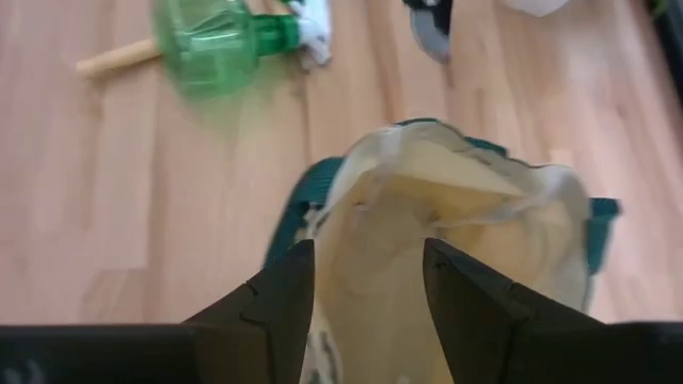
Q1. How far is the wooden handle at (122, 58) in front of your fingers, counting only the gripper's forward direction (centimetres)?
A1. 23.3 cm.

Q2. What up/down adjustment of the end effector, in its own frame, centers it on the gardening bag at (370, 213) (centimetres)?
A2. 6.3 cm down.

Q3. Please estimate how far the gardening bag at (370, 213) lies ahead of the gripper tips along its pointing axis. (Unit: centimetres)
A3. 17.2 cm.

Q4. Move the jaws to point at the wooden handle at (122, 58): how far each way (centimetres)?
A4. 20.5 cm left and 6.2 cm up.

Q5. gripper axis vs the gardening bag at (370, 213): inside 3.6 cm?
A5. No.

